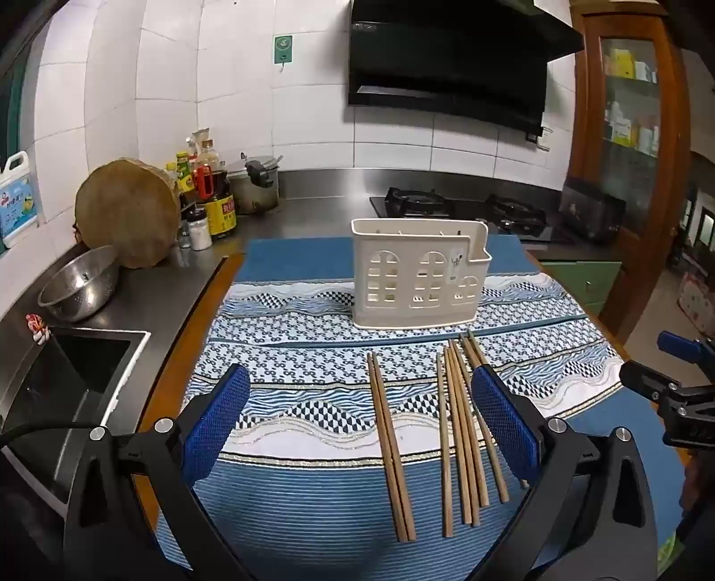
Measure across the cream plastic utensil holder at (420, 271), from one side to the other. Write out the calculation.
Physical size ≈ 15.5 cm
Edge pixels: (421, 218), (423, 326)
Size in pixels = √((423 − 421)² + (326 − 218)²) = 108 px
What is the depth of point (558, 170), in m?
1.096
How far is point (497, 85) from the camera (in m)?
0.799
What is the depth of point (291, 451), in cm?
23.7
